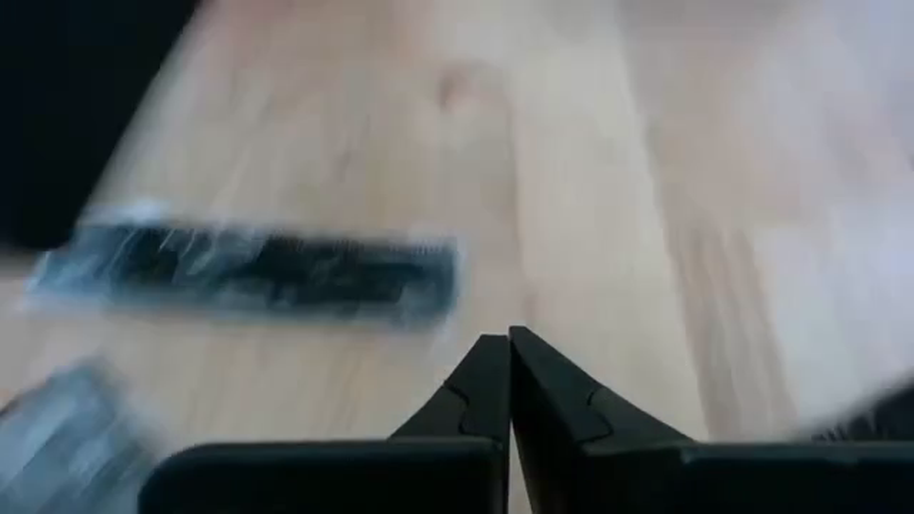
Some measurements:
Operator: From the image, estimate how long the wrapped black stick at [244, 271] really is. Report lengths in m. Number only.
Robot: 0.126
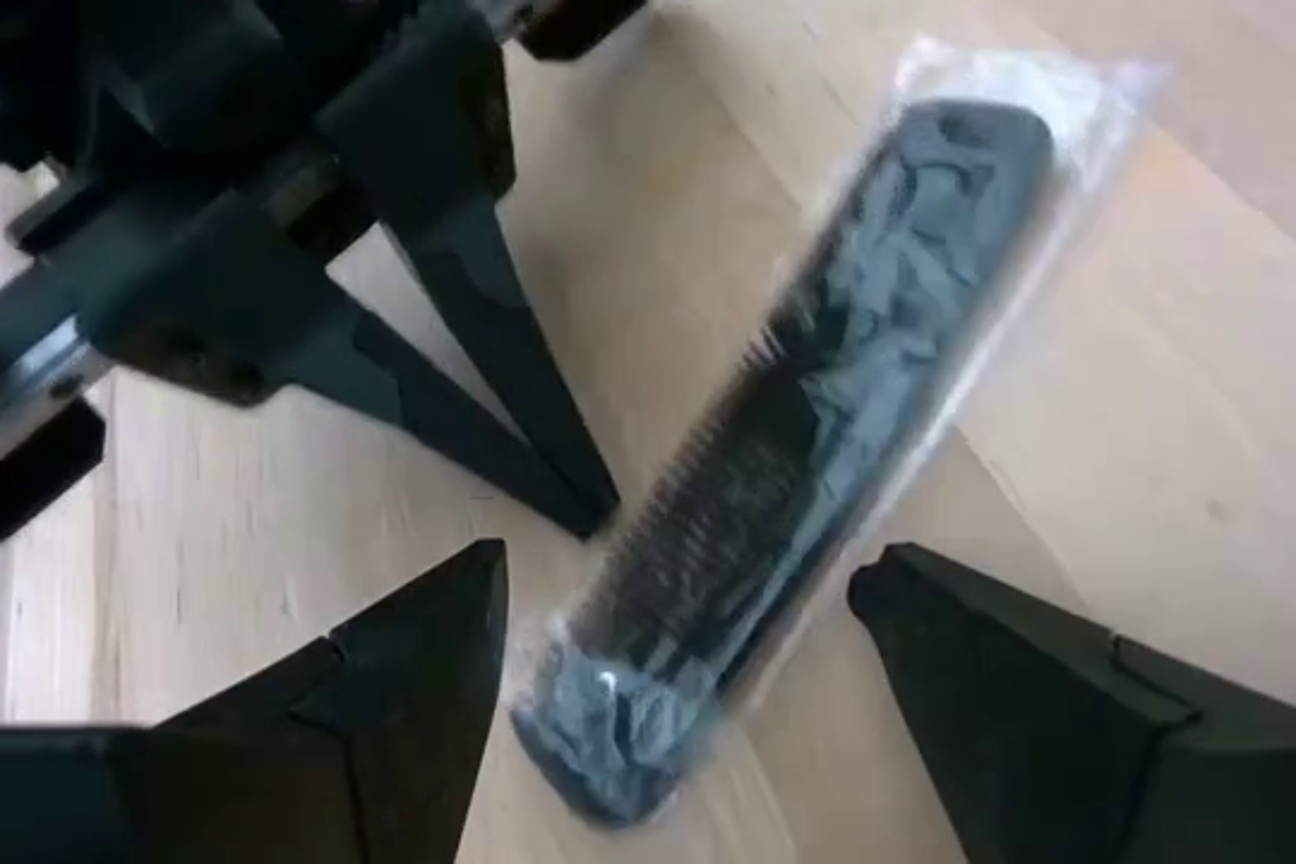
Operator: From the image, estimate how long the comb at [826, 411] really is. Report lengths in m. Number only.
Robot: 0.123
